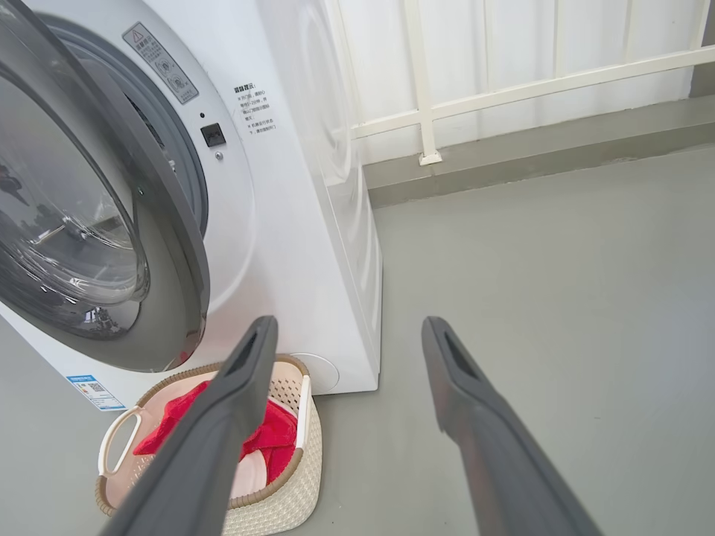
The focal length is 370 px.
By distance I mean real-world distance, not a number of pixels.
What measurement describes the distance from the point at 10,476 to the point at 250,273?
2.237 ft

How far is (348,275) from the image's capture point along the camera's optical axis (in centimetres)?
50.0

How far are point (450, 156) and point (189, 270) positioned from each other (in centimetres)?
106.4

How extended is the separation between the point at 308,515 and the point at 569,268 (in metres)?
0.644

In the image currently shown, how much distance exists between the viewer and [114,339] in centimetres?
45.4

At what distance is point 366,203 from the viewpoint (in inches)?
31.14

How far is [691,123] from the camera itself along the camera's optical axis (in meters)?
1.007

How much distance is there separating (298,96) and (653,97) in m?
1.342

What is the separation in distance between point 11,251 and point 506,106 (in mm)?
1333

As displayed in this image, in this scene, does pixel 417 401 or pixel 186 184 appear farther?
pixel 417 401

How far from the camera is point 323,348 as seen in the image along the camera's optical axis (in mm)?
547

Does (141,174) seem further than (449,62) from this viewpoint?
No

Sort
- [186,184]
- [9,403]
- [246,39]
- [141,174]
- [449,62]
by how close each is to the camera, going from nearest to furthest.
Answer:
[141,174], [246,39], [186,184], [9,403], [449,62]

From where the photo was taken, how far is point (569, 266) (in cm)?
75.3

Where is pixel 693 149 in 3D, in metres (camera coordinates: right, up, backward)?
(0.915, 0.324, -1.012)

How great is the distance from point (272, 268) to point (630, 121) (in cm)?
121.3

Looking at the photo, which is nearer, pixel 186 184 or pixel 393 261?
pixel 186 184

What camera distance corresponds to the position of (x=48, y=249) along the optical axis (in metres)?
0.477

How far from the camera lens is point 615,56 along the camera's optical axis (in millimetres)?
1114

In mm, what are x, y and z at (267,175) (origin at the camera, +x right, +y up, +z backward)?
(-100, 102, -396)

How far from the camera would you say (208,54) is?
33.1 centimetres

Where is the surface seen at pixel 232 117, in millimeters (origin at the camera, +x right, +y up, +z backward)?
(-127, 153, -362)

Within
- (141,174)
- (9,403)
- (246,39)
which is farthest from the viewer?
(9,403)
